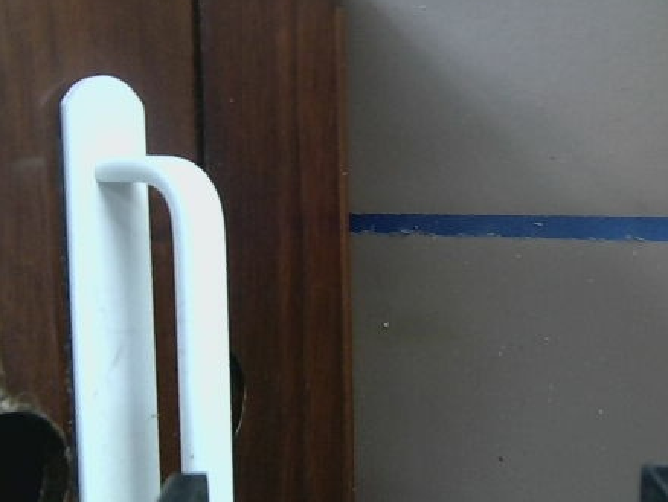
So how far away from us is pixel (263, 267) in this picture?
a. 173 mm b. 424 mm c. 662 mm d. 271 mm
d
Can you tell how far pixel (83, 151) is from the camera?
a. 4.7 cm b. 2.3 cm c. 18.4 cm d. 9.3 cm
c
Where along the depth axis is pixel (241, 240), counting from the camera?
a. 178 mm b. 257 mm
b
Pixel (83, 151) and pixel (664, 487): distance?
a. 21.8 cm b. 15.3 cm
b
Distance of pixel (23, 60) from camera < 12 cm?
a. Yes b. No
b
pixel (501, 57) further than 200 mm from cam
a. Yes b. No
a
